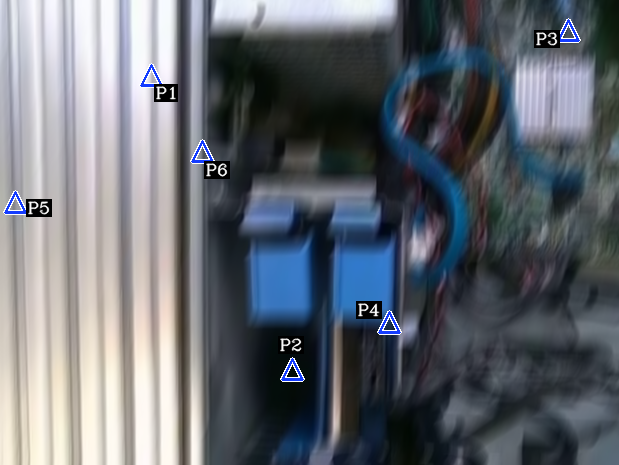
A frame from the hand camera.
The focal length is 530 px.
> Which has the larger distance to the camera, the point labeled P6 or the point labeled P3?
I'd go with the point labeled P3.
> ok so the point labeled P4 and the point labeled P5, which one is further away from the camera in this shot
The point labeled P5 is further.
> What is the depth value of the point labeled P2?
The point labeled P2 sits about 31.1 cm away.
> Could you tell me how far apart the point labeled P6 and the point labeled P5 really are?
Best guess: 25.3 cm.
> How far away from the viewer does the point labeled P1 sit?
I'd say 36.2 cm.
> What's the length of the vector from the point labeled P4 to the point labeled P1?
Around 25.7 cm, point to point.
